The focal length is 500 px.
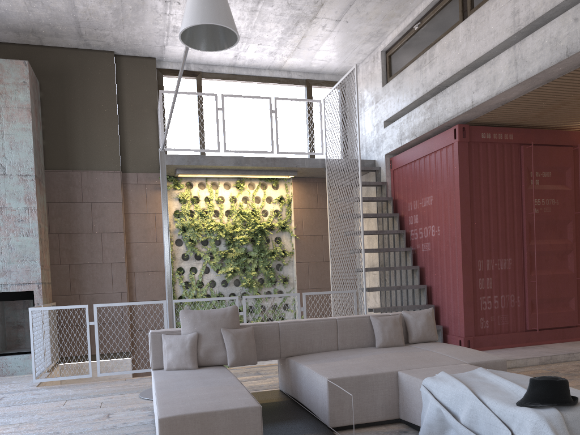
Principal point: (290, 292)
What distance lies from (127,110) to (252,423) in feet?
23.0

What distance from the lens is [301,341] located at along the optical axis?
5009 millimetres

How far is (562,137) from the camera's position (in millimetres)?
7205

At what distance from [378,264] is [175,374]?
17.8 ft

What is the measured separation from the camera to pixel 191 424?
3096 mm

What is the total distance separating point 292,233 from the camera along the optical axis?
9.36 metres

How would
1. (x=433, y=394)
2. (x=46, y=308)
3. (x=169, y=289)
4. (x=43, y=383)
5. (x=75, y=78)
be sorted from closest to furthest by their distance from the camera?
(x=433, y=394)
(x=169, y=289)
(x=46, y=308)
(x=43, y=383)
(x=75, y=78)

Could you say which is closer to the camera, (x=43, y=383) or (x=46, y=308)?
(x=46, y=308)

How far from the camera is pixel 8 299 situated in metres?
7.23

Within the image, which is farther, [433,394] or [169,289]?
[169,289]

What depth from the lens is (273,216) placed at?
9308 millimetres

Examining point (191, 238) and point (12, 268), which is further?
point (191, 238)

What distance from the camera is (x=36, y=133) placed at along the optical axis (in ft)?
24.6

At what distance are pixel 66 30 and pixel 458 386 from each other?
771 cm

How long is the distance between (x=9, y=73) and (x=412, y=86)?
5.88 meters

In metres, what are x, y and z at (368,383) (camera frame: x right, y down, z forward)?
(0.63, 0.73, 3.97)

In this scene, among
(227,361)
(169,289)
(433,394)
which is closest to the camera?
(433,394)

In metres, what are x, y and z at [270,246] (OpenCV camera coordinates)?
(-0.37, -0.86, 9.32)

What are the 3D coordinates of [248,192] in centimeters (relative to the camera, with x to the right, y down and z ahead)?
(-76, -184, 918)

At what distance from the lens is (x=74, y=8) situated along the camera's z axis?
6946 millimetres

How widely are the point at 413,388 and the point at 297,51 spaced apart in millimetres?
6890

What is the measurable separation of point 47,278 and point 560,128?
26.6 feet

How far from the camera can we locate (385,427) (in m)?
4.00
